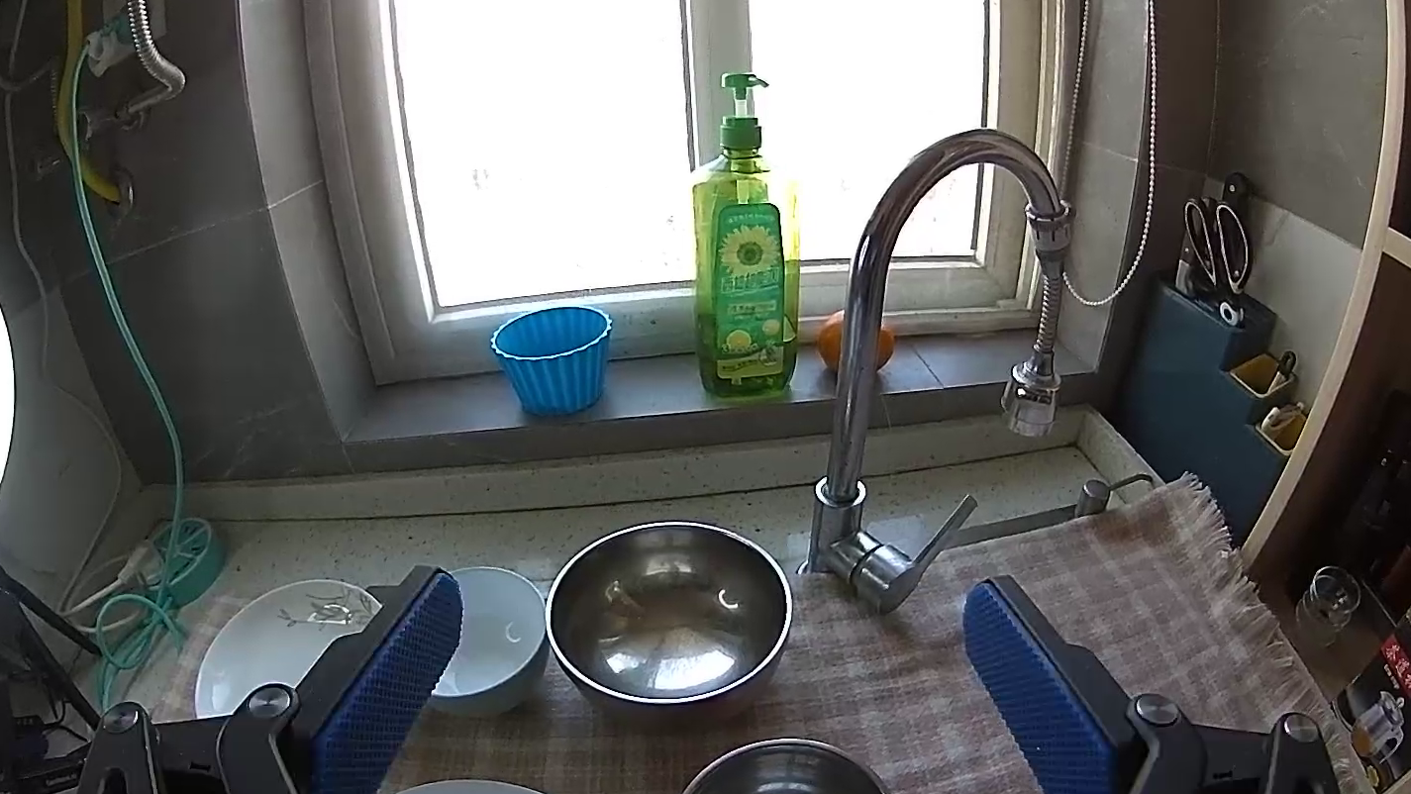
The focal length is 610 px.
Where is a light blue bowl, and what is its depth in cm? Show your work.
Position in the image: (544, 371)
Edge pixels: (498, 360), (606, 360)
Apparent span = 606 − 498 = 108 px
Physical span ≈ 9.7 cm
Depth = focal length × physical span ÷ apparent span = 610 × 9.7 ÷ 108 = 54.8 cm
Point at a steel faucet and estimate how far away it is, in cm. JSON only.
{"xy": [873, 568], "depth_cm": 39.4}
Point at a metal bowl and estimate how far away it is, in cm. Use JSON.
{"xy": [669, 617], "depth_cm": 37.5}
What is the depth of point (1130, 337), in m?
0.52
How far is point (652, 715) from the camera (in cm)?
29.0
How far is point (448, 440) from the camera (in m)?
0.54
